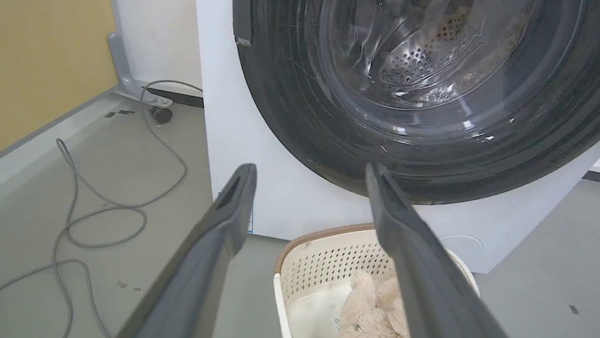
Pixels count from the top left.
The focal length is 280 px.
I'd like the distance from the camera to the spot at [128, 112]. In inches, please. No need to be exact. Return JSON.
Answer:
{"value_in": 39}
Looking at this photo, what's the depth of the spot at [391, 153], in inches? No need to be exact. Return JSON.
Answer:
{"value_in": 16}
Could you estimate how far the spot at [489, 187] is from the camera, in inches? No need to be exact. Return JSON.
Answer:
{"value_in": 16}
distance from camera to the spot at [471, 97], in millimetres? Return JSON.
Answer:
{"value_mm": 400}
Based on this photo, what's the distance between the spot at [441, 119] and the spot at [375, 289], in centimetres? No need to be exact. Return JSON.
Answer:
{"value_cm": 30}
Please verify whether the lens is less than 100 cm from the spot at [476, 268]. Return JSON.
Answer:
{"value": true}
